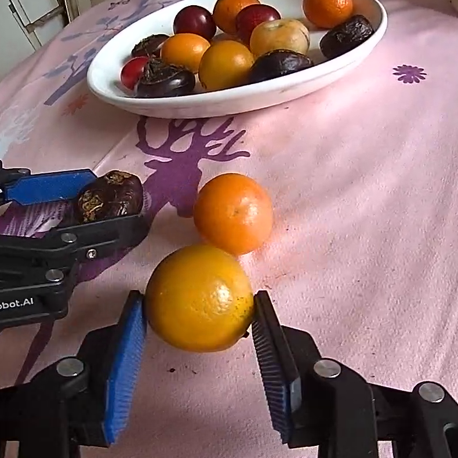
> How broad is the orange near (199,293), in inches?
1.3 inches
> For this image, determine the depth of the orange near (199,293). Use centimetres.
10.3 centimetres
